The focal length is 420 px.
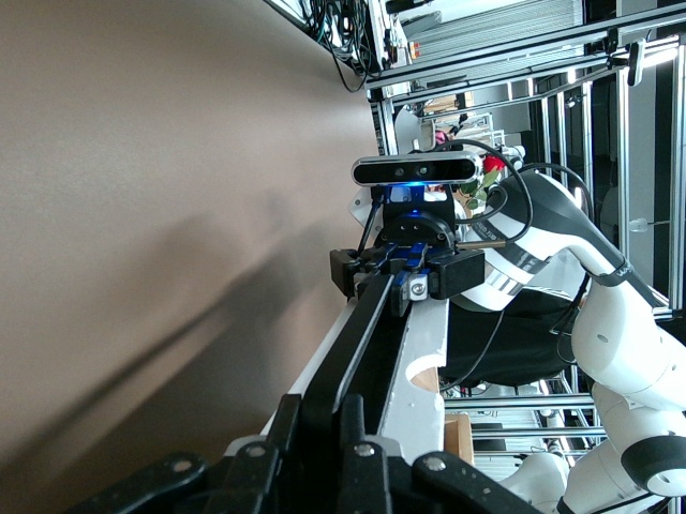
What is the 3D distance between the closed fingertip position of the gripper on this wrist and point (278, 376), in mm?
328

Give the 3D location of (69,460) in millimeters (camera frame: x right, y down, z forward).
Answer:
(-150, 108, 223)

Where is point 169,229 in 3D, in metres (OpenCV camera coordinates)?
(-0.139, -0.025, 0.325)

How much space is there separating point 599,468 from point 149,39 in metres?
0.854

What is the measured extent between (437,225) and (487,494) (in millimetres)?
255

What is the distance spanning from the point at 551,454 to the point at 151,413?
90.7 centimetres

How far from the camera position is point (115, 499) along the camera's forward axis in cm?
9.6

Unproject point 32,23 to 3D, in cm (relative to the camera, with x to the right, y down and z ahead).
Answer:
(-17.8, -13.5, 23.4)

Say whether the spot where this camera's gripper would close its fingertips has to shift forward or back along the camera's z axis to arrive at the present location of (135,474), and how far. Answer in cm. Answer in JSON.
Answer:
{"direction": "back", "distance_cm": 5.8}

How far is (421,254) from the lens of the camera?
299 millimetres

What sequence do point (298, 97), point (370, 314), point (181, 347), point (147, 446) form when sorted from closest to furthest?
point (370, 314) → point (147, 446) → point (181, 347) → point (298, 97)

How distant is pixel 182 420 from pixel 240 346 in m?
0.104

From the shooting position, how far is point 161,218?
12.48 inches

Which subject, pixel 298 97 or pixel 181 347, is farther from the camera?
pixel 298 97

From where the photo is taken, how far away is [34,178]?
22.3 cm

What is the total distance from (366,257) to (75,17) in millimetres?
247

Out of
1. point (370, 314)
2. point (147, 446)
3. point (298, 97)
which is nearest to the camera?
point (370, 314)

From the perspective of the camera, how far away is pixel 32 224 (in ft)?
0.717

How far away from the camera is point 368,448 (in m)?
0.117

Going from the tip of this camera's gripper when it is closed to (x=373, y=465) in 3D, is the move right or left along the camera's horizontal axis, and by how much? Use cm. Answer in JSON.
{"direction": "right", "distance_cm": 1.7}

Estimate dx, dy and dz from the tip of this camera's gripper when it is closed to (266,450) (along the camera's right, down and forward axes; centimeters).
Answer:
(-1.3, -0.8, -4.6)

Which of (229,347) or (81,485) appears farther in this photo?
(229,347)

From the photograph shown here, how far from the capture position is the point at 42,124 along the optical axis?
231 millimetres

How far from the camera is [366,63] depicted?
127.7cm

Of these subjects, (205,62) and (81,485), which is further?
(205,62)

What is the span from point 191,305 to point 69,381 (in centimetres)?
12.0

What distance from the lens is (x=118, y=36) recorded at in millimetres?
296
